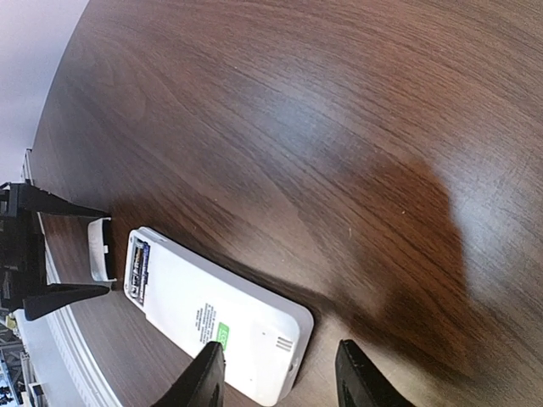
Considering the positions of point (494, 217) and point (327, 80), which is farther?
point (327, 80)

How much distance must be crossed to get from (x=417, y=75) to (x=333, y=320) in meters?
0.115

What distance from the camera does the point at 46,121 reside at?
0.405 m

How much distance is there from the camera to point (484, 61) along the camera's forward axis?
9.0 cm

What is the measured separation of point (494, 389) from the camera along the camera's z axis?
0.079 m

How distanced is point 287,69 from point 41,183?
471 mm

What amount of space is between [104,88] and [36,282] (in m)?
0.209

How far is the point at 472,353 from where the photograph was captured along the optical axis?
0.286 feet

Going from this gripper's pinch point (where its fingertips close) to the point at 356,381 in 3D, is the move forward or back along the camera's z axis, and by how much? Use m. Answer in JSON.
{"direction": "back", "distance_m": 0.022}

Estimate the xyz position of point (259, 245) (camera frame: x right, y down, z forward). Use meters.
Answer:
(-0.008, 0.022, 0.142)

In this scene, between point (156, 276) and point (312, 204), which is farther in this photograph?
point (156, 276)

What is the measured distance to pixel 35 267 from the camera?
0.638 feet

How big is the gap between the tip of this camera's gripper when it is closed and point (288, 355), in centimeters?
2.2

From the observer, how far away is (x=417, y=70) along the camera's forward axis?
10.6 centimetres

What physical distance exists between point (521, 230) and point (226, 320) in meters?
0.134

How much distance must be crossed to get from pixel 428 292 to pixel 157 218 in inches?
6.60

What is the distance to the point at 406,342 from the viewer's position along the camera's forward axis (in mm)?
102

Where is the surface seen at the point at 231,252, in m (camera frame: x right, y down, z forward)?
(-0.024, 0.027, 0.151)

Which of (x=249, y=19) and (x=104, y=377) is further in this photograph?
(x=104, y=377)

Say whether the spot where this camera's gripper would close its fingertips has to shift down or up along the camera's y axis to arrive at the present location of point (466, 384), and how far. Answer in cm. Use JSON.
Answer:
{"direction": "down", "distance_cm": 2.3}

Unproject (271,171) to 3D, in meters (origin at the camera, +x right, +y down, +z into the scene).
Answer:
(-0.002, -0.015, 0.141)

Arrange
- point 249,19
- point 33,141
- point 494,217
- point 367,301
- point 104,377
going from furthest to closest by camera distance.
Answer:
point 33,141 → point 104,377 → point 249,19 → point 367,301 → point 494,217

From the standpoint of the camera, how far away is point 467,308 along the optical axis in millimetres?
91

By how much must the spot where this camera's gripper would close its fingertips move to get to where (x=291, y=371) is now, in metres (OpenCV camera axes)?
(0.005, 0.022, 0.023)

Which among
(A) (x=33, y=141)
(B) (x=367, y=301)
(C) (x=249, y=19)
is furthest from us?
(A) (x=33, y=141)

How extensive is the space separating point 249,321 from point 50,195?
0.620ft

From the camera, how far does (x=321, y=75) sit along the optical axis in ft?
0.425
